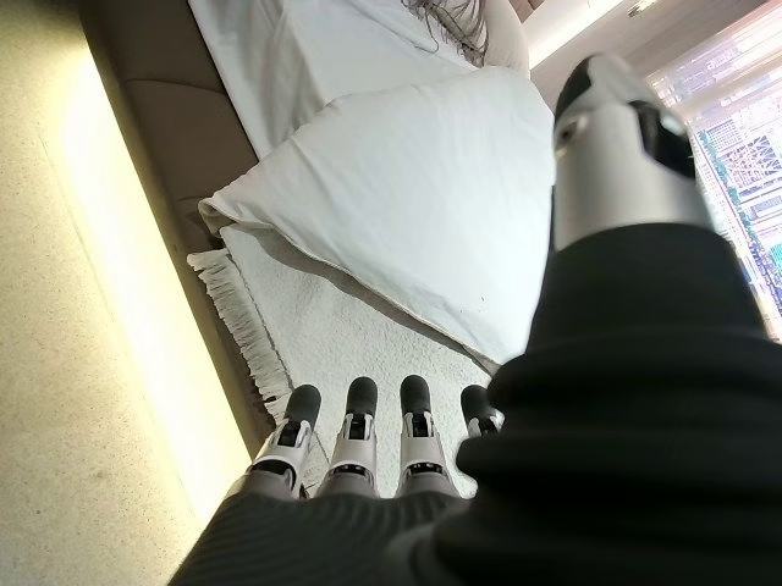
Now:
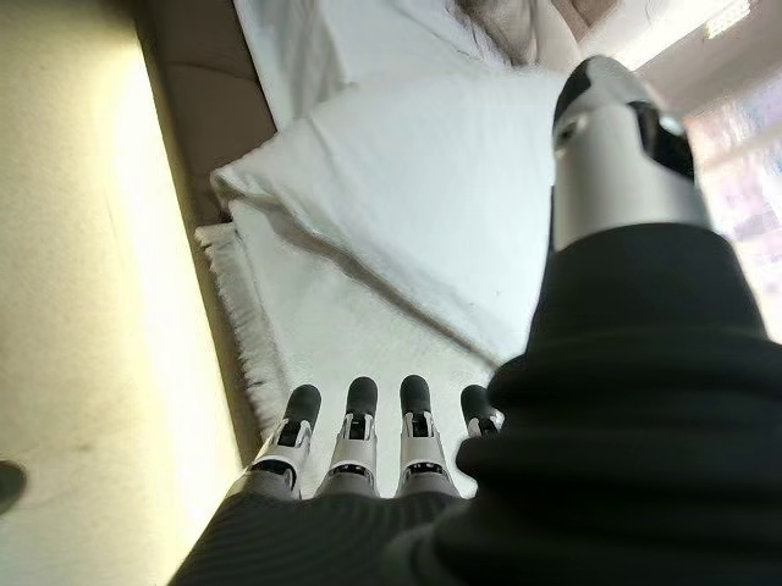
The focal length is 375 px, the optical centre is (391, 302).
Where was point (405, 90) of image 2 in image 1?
[381, 108]
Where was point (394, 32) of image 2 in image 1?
[358, 36]
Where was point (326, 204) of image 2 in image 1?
[321, 229]
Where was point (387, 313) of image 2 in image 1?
[384, 325]
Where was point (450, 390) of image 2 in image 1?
[449, 390]
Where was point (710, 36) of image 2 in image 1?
[640, 7]
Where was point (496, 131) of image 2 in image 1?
[465, 141]
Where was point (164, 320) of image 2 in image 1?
[155, 343]
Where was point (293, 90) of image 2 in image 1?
[264, 102]
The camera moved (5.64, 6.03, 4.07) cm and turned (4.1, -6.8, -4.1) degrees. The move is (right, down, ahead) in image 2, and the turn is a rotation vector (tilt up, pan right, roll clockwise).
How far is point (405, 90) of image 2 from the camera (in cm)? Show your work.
In image 1: (381, 108)
Lens distortion: small
Corrected for the turn = (381, 108) rotated by (-4.1, 6.8, 4.1) degrees = (438, 141)
Disparity in y = 141 - 90 = 51 px
Pixels from centre = 141 - 302 = -161 px
Depth = (focal length * move down - pixels from centre * move ahead) / disparity = (375 * 6.03 - (-161) * 4.07) / 51 = (2261.25 - (-655.27)) / 51 = 2916.52 / 51 = 57.2 cm
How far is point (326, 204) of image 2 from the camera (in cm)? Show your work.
In image 1: (321, 229)
Lens distortion: small
Corrected for the turn = (321, 229) rotated by (-4.1, 6.8, 4.1) degrees = (371, 254)
Disparity in y = 254 - 204 = 50 px
Pixels from centre = 254 - 302 = -48 px
Depth = (focal length * move down - pixels from centre * move ahead) / disparity = (375 * 6.03 - (-48) * 4.07) / 50 = (2261.25 - (-195.36)) / 50 = 2456.61 / 50 = 49.1 cm
